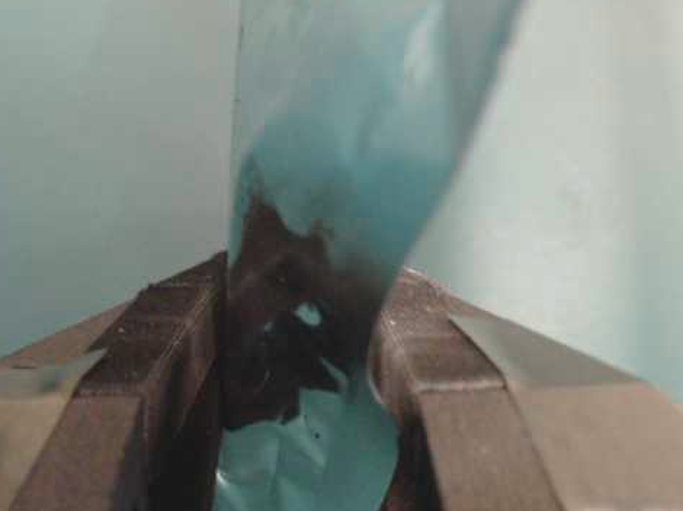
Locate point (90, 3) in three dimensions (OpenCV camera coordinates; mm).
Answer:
(-59, -59, 213)

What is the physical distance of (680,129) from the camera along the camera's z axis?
0.226 metres

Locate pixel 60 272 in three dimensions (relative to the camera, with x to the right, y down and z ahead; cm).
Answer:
(-5.4, 0.3, 17.6)

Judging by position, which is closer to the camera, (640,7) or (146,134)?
(146,134)

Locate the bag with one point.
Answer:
[349,111]

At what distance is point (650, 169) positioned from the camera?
0.217 meters

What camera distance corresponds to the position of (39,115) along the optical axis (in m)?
0.194

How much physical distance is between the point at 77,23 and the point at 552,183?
11.4cm

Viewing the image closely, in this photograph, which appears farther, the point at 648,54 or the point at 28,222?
the point at 648,54

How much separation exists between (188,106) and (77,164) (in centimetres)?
2.8

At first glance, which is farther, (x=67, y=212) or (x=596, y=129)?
(x=596, y=129)

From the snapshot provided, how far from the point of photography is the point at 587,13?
24.2 centimetres

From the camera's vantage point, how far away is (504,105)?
0.219 metres

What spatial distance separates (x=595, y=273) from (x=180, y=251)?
0.286 ft

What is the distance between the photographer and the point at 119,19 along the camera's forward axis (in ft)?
0.696

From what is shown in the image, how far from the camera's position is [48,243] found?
179 mm

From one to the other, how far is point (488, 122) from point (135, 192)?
0.083 m

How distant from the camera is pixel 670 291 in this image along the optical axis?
199mm
